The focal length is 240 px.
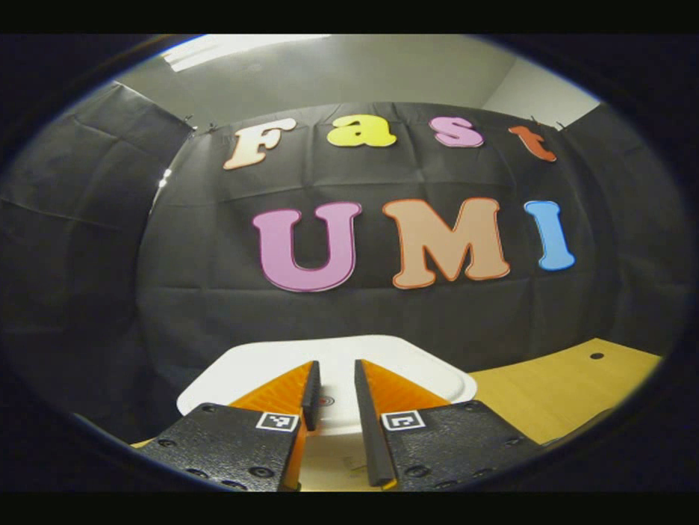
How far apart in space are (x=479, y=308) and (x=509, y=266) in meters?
0.16

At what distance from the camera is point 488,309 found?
57.6cm

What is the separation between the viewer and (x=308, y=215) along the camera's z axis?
0.65 m

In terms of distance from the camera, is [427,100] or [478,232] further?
[427,100]

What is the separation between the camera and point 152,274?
1.969 ft

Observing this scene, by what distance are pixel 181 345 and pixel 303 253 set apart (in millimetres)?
532

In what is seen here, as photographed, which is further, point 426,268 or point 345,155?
point 345,155

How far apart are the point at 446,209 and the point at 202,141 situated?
107.4cm

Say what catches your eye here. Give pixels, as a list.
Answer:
- white bin [427,368]

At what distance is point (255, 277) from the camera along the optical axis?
2.064 feet

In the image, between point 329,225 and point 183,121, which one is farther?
point 183,121

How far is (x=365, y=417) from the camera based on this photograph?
0.268 feet

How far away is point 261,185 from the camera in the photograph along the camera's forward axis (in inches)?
26.90

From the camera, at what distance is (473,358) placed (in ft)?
1.89

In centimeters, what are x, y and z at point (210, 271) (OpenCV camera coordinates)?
(-42.3, 2.9, 62.7)

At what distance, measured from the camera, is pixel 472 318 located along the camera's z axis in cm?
58.3

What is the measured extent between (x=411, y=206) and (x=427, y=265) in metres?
0.19

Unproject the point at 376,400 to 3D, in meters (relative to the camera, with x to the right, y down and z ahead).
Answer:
(0.014, 0.075, 0.094)
